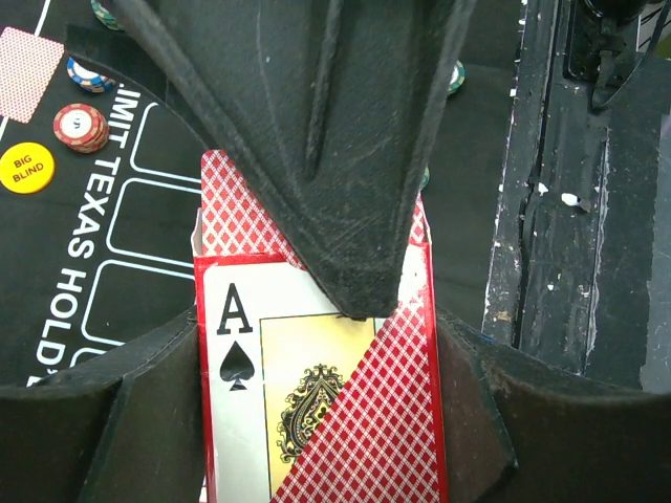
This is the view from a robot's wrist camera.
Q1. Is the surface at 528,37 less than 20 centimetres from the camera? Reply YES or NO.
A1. NO

